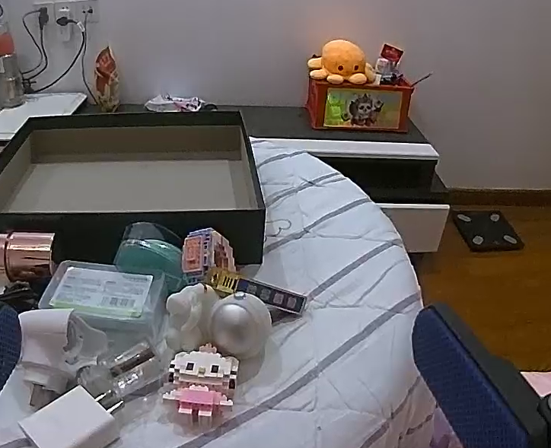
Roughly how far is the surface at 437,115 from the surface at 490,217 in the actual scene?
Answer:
Estimated: 0.487 m.
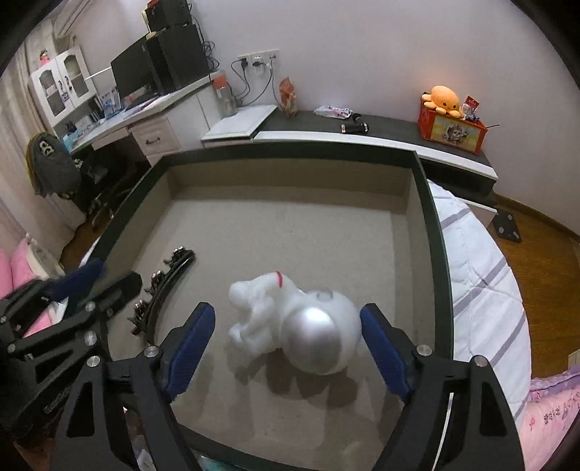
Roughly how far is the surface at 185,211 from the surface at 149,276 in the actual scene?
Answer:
Estimated: 0.088 m.
